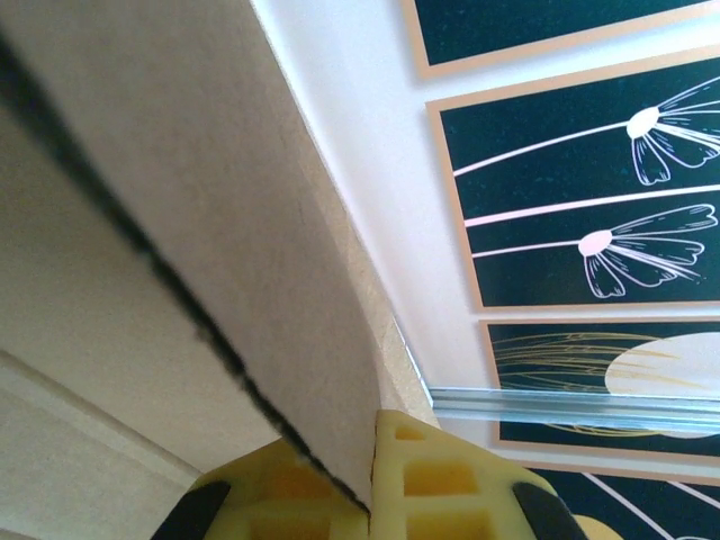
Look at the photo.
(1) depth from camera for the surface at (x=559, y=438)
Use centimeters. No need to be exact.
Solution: About 75 cm
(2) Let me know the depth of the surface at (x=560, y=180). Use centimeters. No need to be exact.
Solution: About 43 cm
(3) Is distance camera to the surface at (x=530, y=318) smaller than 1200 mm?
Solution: Yes
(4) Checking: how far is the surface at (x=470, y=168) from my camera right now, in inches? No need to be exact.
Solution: About 17 in
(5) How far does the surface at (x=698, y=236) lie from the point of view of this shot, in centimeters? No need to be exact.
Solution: About 45 cm
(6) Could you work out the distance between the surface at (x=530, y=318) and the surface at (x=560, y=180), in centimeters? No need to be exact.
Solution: About 24 cm
